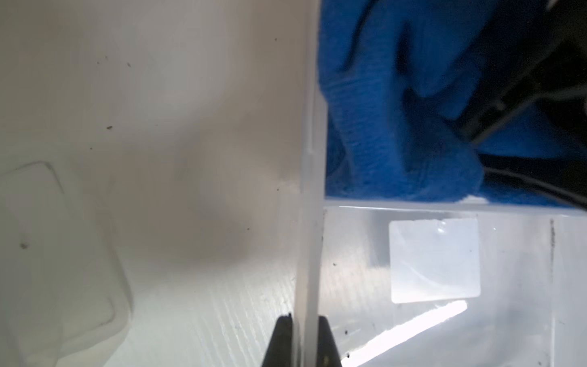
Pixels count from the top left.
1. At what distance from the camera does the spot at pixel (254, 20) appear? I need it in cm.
12.2 cm
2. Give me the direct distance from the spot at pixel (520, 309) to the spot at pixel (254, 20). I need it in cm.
19.0 cm
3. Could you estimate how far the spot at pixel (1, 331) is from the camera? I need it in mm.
141 mm
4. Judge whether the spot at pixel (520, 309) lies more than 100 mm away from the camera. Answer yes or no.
yes
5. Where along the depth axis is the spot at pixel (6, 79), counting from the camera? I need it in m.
0.125 m
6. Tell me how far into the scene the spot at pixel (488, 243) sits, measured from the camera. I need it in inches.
5.3 in
